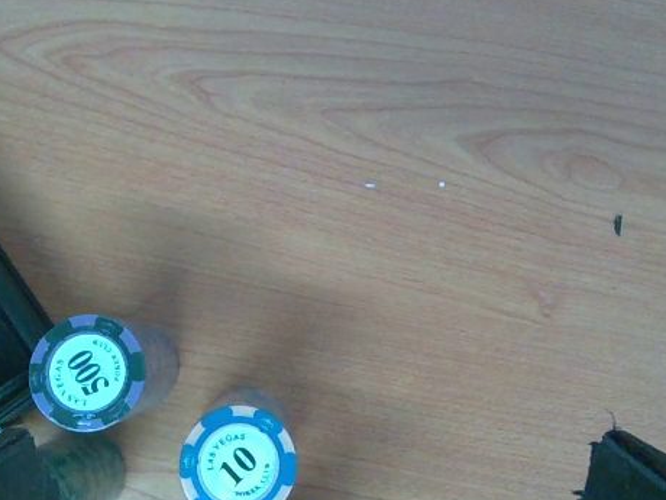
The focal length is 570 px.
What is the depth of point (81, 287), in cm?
26.8
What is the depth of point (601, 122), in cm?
29.0
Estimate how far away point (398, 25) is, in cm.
29.4
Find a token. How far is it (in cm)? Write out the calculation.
Location: (238, 463)
Endpoints: (199, 420), (284, 499)
Apparent span = √((284 − 199)² + (499 − 420)²) = 116 px
True span ≈ 4.0 cm
Depth = focal length × true span / apparent span = 570 × 4.0 / 116 = 19.7 cm
